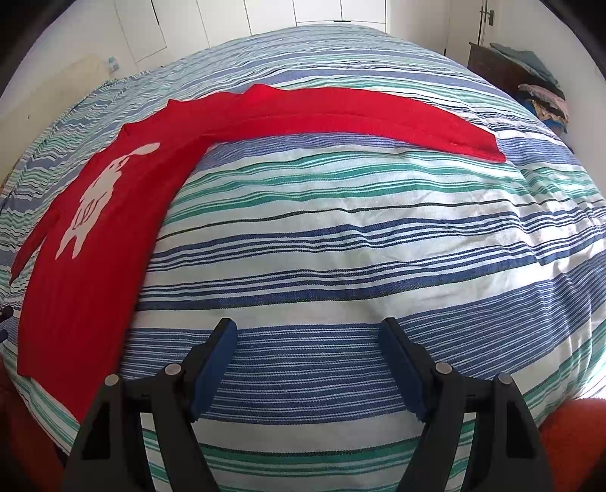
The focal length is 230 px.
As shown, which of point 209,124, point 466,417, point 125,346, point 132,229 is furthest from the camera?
point 209,124

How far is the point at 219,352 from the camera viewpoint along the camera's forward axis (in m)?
0.085

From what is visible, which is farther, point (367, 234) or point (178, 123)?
point (178, 123)

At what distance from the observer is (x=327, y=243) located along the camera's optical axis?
141 mm

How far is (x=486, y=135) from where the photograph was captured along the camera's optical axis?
19.2 cm

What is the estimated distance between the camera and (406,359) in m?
0.077

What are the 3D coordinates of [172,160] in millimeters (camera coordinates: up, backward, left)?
(112, -212, 149)

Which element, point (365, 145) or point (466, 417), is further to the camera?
point (365, 145)

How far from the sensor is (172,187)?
7.61 inches

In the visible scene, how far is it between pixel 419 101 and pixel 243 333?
33.1 cm

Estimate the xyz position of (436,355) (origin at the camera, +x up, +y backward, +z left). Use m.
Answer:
(-0.049, -0.099, -0.067)

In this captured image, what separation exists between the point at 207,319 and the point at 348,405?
89mm

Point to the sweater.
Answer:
(90, 249)

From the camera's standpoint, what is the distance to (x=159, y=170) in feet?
0.674

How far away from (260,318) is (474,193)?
0.613ft

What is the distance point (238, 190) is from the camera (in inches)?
6.80

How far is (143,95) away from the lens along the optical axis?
53.5cm

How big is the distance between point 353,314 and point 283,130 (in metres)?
0.195
